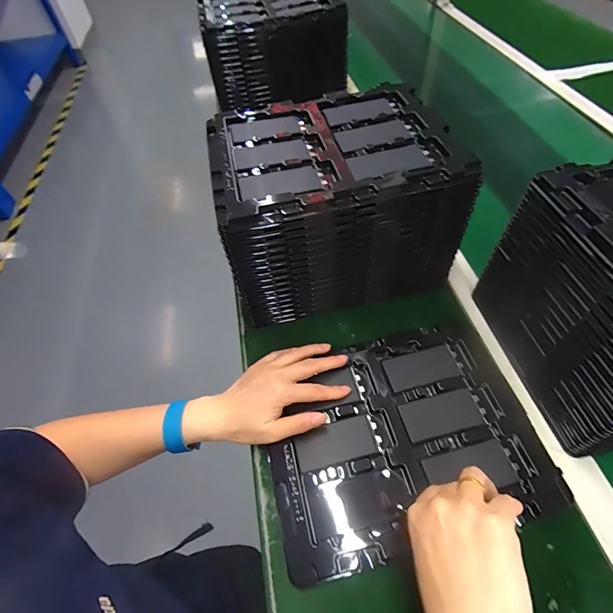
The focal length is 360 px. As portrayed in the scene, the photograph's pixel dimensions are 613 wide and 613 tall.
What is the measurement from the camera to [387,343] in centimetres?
45.1

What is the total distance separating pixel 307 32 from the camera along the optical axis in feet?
2.182

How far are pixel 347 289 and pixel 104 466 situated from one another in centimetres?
33.7

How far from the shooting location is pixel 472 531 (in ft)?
0.734

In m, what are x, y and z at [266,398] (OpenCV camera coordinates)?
(-0.042, 0.097, 0.382)

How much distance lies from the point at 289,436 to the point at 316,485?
54mm

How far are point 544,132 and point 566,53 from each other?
20.81 inches

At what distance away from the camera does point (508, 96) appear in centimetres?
80.2

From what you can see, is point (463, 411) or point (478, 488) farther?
point (463, 411)

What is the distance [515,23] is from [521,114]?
2.098 feet

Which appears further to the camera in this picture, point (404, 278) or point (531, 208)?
point (404, 278)

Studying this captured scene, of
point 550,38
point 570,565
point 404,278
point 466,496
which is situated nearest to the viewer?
point 466,496

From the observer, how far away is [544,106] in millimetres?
772

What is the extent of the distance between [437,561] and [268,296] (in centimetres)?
30.9

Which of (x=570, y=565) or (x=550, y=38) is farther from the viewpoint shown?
(x=550, y=38)

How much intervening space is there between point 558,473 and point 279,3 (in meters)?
0.897

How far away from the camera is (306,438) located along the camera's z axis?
0.393 metres

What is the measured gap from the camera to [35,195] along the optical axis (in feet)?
6.770

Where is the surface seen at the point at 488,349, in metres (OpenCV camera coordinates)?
(0.217, 0.051, 0.429)

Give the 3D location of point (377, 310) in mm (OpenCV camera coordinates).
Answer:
(94, 5, 484)

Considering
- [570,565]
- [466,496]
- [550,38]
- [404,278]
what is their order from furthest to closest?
[550,38] → [404,278] → [570,565] → [466,496]

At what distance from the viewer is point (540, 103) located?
30.43 inches

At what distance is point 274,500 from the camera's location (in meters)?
0.366
